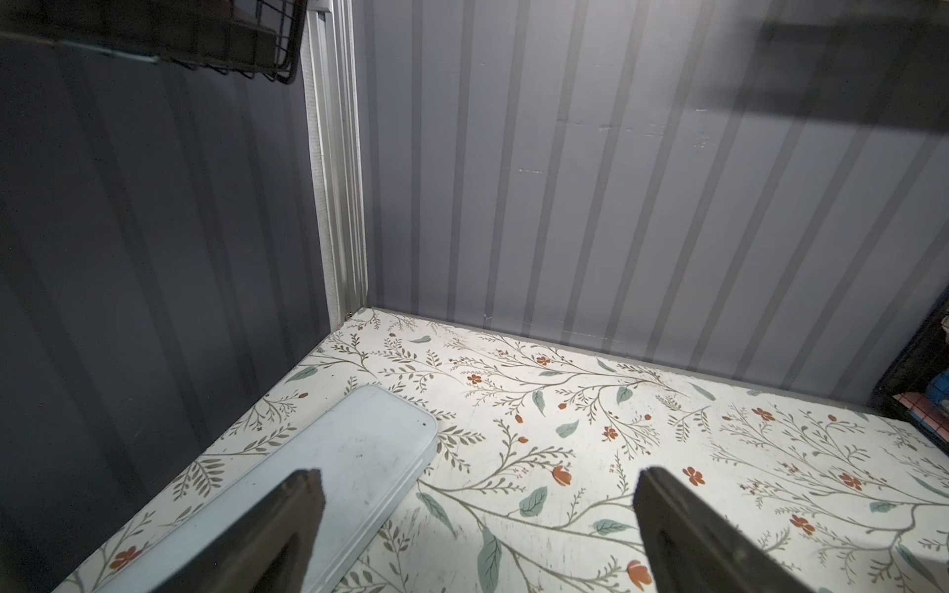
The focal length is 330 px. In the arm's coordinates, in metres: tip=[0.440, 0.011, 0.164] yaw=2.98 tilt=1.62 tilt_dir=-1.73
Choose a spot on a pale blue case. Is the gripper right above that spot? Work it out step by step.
Pale blue case: pixel (359, 452)
Going straight down, the gripper lands: below the picture
Offset right in the picture ≈ -0.076 m
Offset up in the picture ≈ 0.111 m
Picture right, in the arm's axes = (cos(yaw), sin(yaw)) = (cos(2.98), sin(2.98)) = (-0.987, 0.161)
Picture up, in the arm's axes = (-sin(yaw), cos(yaw)) = (-0.161, -0.987)
Move = offset right · picture right + offset up · picture up = -0.076 · (-0.987, 0.161) + 0.111 · (-0.161, -0.987) = (0.057, -0.122) m
Target = tip + move = (0.440, 0.011) + (0.057, -0.122) = (0.497, -0.111) m
Length of the move = √(0.057² + (-0.122)²) = 0.135 m
Lined up (within 0.02 m)? 0.135 ≥ 0.02, so no
